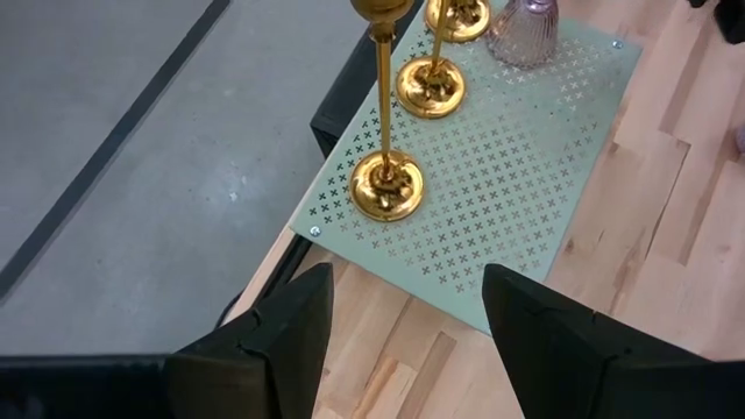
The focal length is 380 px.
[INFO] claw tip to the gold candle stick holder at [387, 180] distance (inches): 8.8
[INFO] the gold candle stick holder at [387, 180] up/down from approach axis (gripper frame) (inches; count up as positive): -1.2
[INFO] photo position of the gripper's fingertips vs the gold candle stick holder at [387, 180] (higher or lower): lower
